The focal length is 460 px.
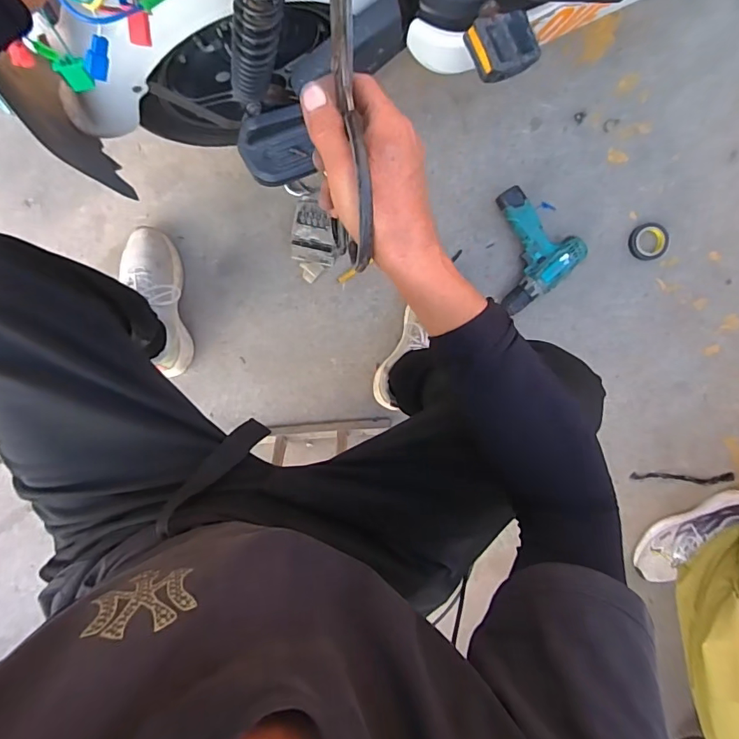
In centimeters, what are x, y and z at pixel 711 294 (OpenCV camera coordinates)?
(65.8, -14.6, 83.4)

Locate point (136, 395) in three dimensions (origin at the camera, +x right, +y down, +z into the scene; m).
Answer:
(-0.239, 0.026, 0.489)

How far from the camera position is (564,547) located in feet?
1.087

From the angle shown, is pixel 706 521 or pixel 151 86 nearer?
pixel 151 86

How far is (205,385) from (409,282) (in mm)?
731

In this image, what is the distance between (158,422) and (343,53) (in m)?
0.393

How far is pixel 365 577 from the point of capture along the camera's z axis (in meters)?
0.342

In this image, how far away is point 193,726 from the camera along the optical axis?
206mm

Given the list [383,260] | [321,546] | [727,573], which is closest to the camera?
[383,260]

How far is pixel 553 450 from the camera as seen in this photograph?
0.333 meters

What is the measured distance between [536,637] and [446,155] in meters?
0.800

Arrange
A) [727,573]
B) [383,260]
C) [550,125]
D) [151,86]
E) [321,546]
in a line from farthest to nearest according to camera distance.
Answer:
1. [550,125]
2. [727,573]
3. [151,86]
4. [321,546]
5. [383,260]

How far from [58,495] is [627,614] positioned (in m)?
0.540

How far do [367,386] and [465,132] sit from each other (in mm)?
515

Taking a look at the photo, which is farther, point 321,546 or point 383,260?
point 321,546

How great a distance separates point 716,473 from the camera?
2.985ft

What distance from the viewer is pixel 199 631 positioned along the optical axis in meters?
0.253

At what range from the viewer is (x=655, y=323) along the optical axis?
85.4 centimetres

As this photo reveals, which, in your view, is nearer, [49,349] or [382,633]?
[382,633]

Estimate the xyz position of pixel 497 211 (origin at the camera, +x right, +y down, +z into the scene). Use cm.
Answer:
(24.1, -29.6, 82.9)

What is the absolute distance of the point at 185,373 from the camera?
92.8cm

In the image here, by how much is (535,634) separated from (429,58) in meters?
0.681

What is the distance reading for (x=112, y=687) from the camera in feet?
0.683
